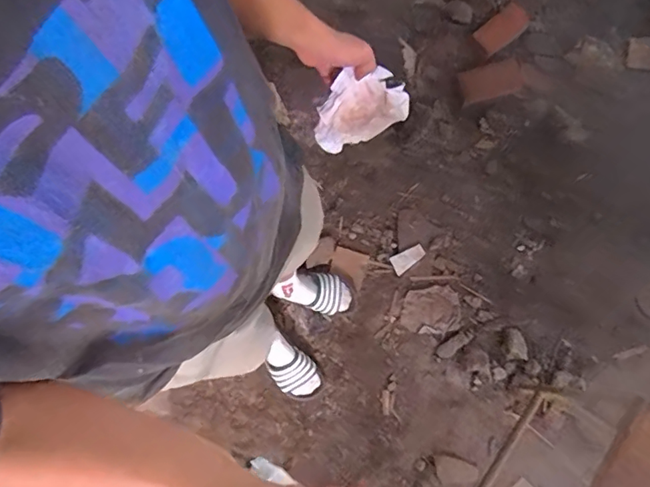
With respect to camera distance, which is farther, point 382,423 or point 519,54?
point 519,54

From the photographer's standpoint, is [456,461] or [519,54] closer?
[456,461]

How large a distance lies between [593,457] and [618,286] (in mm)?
498

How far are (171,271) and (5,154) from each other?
17.5cm

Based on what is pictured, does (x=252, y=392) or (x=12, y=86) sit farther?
(x=252, y=392)

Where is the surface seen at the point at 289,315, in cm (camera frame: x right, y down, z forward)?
(-10.7, 21.5, 149.6)

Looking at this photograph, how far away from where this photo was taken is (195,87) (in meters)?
0.330

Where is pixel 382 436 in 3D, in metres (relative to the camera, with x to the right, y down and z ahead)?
(0.164, 0.549, 1.418)

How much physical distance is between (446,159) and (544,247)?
0.405 m

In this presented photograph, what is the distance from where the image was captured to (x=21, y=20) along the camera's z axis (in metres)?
0.215

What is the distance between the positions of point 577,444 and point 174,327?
133.9 cm

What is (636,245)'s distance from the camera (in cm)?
155.1

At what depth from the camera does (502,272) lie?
151.0cm

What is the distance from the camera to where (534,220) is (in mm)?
1552

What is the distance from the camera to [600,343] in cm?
143.0

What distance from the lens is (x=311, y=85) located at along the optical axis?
1.674 m

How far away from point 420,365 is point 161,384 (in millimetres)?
987

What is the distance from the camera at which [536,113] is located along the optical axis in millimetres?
1577

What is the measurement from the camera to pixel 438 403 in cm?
144.9

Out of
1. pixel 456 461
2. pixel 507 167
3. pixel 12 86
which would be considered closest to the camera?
pixel 12 86

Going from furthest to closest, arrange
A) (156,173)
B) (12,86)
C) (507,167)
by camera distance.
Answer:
(507,167), (156,173), (12,86)

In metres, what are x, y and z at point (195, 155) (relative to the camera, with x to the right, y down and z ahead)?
(-0.093, -0.063, 0.359)

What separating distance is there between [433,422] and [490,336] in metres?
0.300
